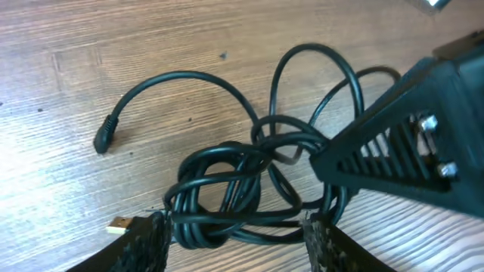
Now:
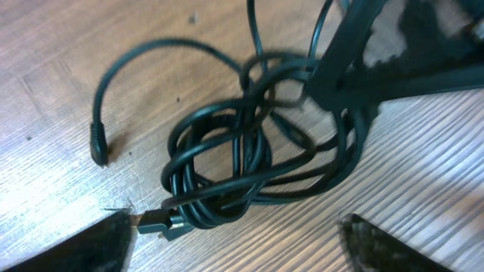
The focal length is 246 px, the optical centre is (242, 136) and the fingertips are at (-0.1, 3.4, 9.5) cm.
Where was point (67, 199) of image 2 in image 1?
[56, 178]
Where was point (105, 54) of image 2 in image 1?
[138, 58]
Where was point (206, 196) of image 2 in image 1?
[200, 221]
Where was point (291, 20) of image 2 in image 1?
[304, 85]
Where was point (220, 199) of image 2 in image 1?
[208, 226]
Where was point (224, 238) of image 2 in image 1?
[190, 256]
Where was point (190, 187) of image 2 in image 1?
[191, 209]
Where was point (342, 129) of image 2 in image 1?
[329, 196]
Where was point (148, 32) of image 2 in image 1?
[183, 52]
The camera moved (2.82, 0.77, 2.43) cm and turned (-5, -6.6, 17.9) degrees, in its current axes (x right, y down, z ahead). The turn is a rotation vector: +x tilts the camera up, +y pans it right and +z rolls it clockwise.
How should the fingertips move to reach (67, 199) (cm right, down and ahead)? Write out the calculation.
In image 1: (56, 178)
Lens distortion: small
With the camera's turn undone = (56, 178) rotated by (5, 6.6, -17.9) degrees = (116, 200)
Disparity in x = 116 - 67 = 49 px
Pixels from centre = 116 - 242 = -126 px
Depth = (focal length · move right - pixels from centre · move ahead) / disparity = (246 · 2.82 - (-126) · 2.43) / 49 = (693.72 - (-306.18)) / 49 = 999.9 / 49 = 20.4 cm
Right of the camera ≈ -14.7 cm
Down from the camera ≈ 5.3 cm
From the fingertips = (right, down, depth) - fingertips = (-14.7, 5.3, 20.4) - (-0.1, 3.4, 9.5) = (-14.6, 1.9, 10.9) cm
If I closed now, would that point be between the fingertips? no
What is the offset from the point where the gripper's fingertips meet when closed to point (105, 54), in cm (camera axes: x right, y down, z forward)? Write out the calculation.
In image 1: (138, 58)
Lens distortion: small
With the camera's turn undone = (138, 58) rotated by (5, 6.6, -17.9) degrees = (146, 69)
Disparity in x = 146 - 105 = 41 px
Pixels from centre = 146 - 242 = -96 px
Depth = (focal length · move right - pixels from centre · move ahead) / disparity = (246 · 2.82 - (-96) · 2.43) / 41 = (693.72 - (-233.28)) / 41 = 927 / 41 = 22.6 cm
Right of the camera = (x - centre x) · depth / focal length = (105 - 242) · 22.6 / 246 = -12.6 cm
Down from the camera = (y - centre y) · depth / focal length = (54 - 136) · 22.6 / 246 = -7.5 cm
From the fingertips = (right, down, depth) - fingertips = (-12.6, -7.5, 22.6) - (-0.1, 3.4, 9.5) = (-12.5, -10.9, 13.1) cm
If I closed now, would that point be between the fingertips? no
